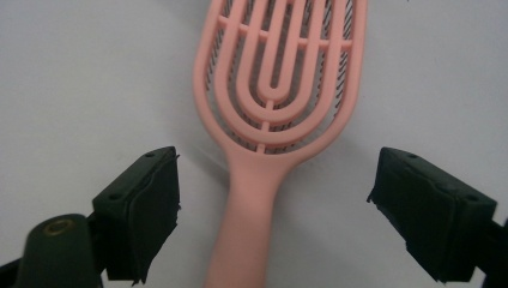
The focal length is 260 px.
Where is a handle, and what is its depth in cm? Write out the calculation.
Pixel: (237, 269)
Edges: (222, 223), (270, 232)
Size in pixels = √((270 − 222)² + (232 − 223)²) = 49 px
True size ≈ 2.1 cm
Depth = focal length × true size / size in pixels = 260 × 2.1 / 49 = 11.1 cm
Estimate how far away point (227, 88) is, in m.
0.118
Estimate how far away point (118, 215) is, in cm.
6.0
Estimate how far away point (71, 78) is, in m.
0.142
